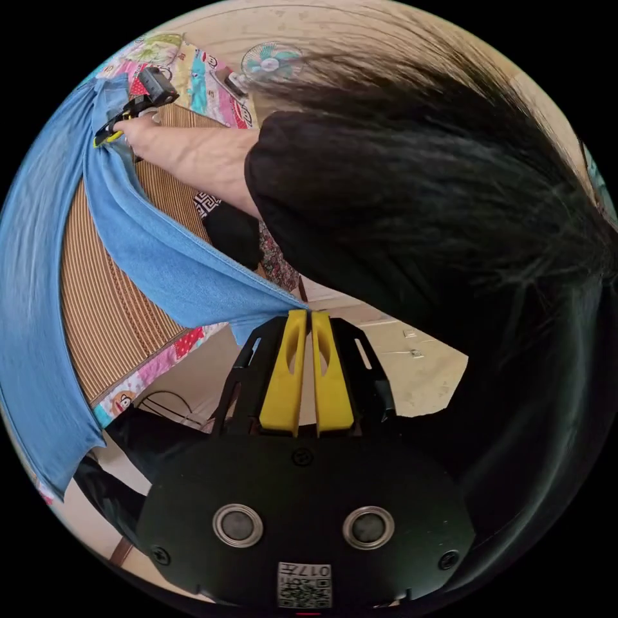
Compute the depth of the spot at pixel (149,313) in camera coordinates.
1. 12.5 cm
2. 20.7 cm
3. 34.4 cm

3

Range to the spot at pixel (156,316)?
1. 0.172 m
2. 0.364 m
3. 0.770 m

2

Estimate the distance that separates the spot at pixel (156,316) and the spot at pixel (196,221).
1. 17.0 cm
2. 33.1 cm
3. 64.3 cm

2

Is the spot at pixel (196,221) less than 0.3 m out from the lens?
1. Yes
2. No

2

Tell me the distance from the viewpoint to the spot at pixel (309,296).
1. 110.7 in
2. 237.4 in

1

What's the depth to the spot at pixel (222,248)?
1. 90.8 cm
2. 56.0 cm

2

